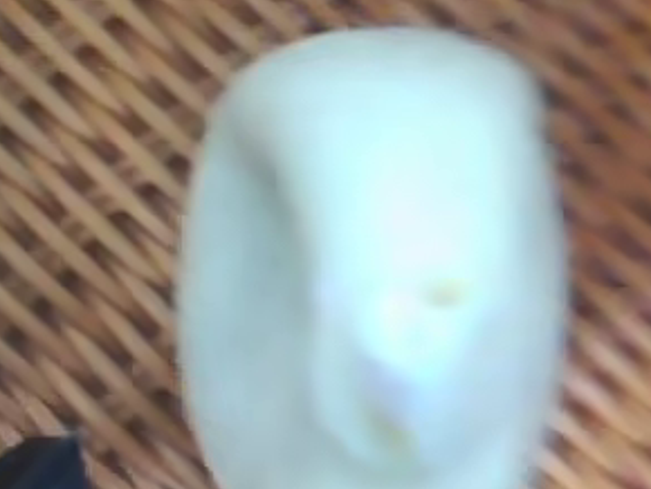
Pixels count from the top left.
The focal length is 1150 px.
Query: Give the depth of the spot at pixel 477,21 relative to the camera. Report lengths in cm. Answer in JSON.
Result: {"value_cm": 17.2}
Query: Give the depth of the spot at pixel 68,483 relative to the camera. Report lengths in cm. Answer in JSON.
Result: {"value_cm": 11.7}
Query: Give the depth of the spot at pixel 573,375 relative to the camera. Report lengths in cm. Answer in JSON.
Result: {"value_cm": 16.6}
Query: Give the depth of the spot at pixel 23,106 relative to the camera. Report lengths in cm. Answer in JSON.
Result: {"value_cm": 17.6}
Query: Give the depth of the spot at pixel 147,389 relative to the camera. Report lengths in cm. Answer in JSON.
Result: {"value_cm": 17.0}
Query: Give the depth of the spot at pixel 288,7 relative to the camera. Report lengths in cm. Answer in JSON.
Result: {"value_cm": 17.4}
